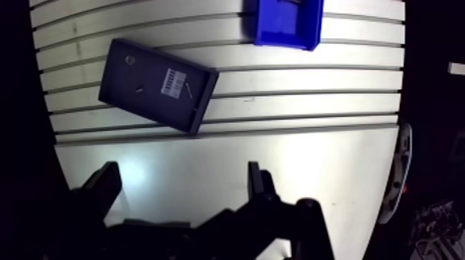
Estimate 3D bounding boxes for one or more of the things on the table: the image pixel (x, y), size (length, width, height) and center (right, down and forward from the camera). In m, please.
1. dark purple tray: [164, 88]; [0.213, 0.131, 0.025]; [-0.146, -0.081, 0.476] m

